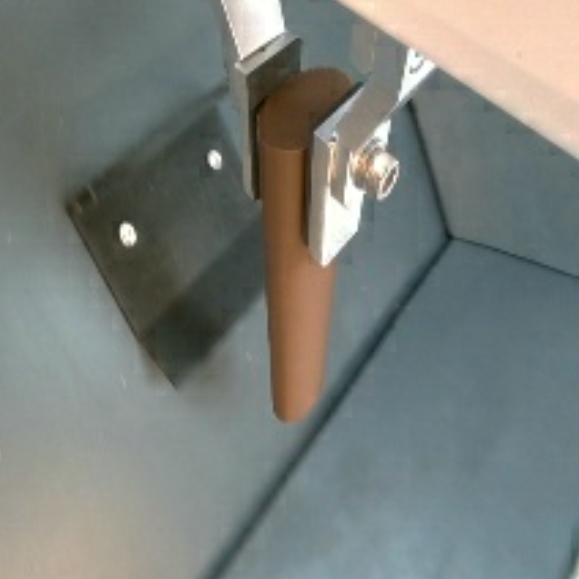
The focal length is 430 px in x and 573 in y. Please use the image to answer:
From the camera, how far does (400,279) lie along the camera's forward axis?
1.460 feet

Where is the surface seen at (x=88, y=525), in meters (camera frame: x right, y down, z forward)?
(-0.129, 0.114, 0.268)

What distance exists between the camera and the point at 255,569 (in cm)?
32.2

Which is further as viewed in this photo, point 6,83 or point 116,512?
point 116,512

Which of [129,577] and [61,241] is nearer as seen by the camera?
[61,241]

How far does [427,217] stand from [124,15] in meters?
0.33

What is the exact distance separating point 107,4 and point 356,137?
0.23m

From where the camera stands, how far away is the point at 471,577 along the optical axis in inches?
13.21

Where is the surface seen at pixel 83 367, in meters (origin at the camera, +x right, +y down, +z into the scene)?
(-0.130, 0.037, 0.265)

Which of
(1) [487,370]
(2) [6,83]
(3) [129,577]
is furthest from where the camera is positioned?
(1) [487,370]

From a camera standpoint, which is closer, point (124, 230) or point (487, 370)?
point (124, 230)

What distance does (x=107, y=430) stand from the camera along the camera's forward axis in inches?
10.81

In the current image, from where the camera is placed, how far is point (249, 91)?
0.13 meters

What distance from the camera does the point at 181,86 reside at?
0.986ft

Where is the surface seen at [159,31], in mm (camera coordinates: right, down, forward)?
(-90, -134, 290)

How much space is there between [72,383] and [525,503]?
363mm

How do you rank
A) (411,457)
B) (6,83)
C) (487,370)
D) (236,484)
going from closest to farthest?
(6,83), (236,484), (411,457), (487,370)

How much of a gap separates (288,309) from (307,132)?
2.48 inches

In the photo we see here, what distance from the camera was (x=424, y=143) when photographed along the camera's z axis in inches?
17.76

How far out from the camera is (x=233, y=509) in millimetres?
331

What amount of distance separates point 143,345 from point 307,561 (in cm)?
17.7

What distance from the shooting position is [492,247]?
1.570 ft

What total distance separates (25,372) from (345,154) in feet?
0.74
